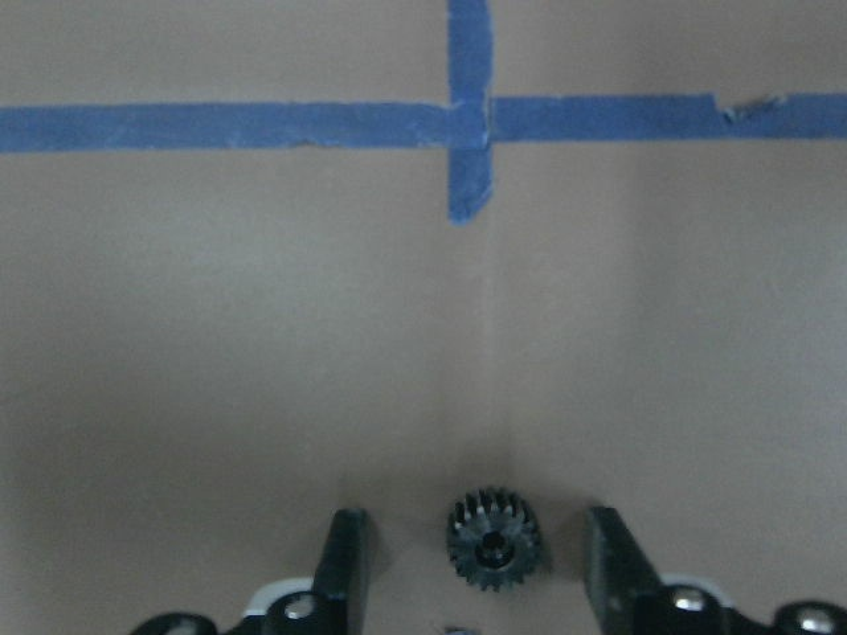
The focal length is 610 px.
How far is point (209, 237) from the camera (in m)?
0.140
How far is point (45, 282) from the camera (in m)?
0.141
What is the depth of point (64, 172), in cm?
13.8
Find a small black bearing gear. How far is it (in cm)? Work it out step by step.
Location: (492, 528)
Edges: (479, 489), (507, 587)
Span in the image = sqrt((507 - 479)^2 + (587 - 489)^2) = 102 px
Real span ≈ 2.3 cm
Distance from the camera = focal length * real span / span in the image = 610 * 2.3 / 102 = 13.8 cm
